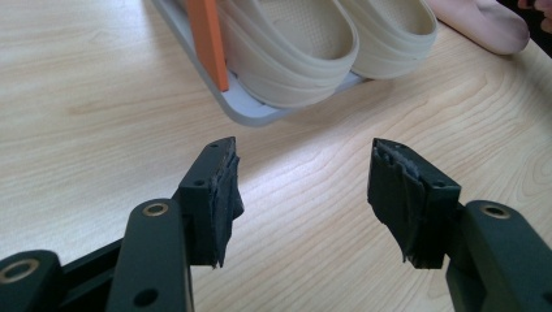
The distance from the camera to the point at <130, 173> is 172 mm.
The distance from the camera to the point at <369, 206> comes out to 216 mm.
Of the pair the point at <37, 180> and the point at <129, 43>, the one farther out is the point at <129, 43>.
